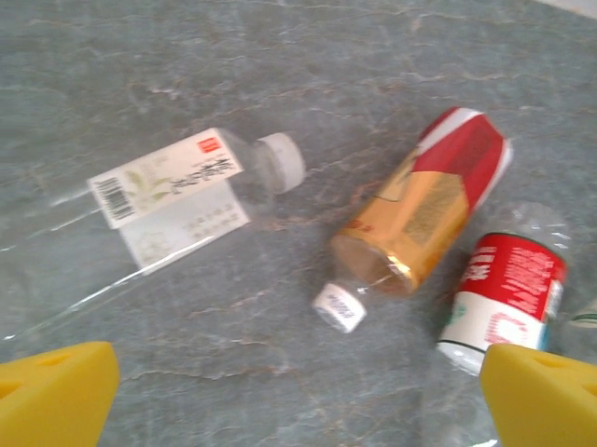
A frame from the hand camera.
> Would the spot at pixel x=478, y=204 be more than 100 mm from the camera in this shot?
yes
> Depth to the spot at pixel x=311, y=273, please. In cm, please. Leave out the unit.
27.1
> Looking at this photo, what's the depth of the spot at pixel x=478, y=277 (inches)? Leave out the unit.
10.3
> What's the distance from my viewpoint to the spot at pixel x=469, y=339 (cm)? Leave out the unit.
23.9
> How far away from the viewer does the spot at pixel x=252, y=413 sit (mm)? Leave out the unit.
237
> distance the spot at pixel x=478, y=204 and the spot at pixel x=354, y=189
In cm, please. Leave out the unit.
9.2
